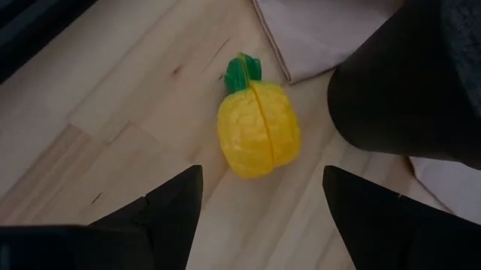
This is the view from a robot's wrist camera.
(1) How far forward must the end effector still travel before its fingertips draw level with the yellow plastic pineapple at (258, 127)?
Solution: 24 millimetres
